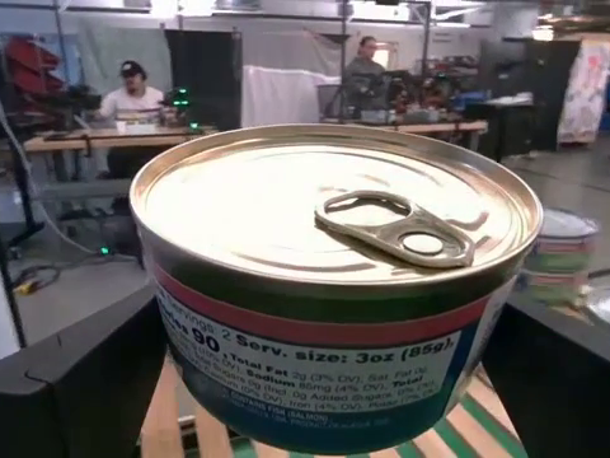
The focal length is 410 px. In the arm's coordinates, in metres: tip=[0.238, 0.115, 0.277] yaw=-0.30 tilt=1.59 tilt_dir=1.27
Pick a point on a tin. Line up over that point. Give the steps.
Tin: at (561, 253)
Where the gripper would land: (324, 304)
Offset right in the picture ≈ 0.217 m
Offset up in the picture ≈ 0.216 m
Picture right, in the arm's axes = (cos(yaw), sin(yaw)) = (cos(-0.30), sin(-0.30)) = (0.955, -0.296)
Picture up, in the arm's axes = (-sin(yaw), cos(yaw)) = (0.296, 0.955)
Move = offset right × picture right + offset up × picture up = 0.217 × (0.955, -0.296) + 0.216 × (0.296, 0.955) = (0.271, 0.142) m
New position = tip + move = (0.238, 0.115) + (0.271, 0.142) = (0.509, 0.257) m
Length of the move = √(0.271² + 0.142²) = 0.306 m
Lined up before the move (within 0.02 m)? 0.306 ≥ 0.02, so no
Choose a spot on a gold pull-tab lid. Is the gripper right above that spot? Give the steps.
Gold pull-tab lid: at (420, 239)
Where the gripper would land: (324, 304)
Offset right in the picture ≈ 0.015 m
Offset up in the picture ≈ -0.022 m (as if seen from straight overhead; perspective puts the point's pixel above the landing spot)
Picture right, in the arm's axes = (cos(yaw), sin(yaw)) = (cos(-0.30), sin(-0.30)) = (0.955, -0.296)
Picture up, in the arm's axes = (-sin(yaw), cos(yaw)) = (0.296, 0.955)
Move = offset right × picture right + offset up × picture up = 0.015 × (0.955, -0.296) + (-0.022) × (0.296, 0.955) = (0.008, -0.025) m
New position = tip + move = (0.238, 0.115) + (0.008, -0.025) = (0.246, 0.090) m
Length of the move = √(0.008² + (-0.025)²) = 0.026 m
Lined up (within 0.02 m)? 0.026 ≥ 0.02, so no
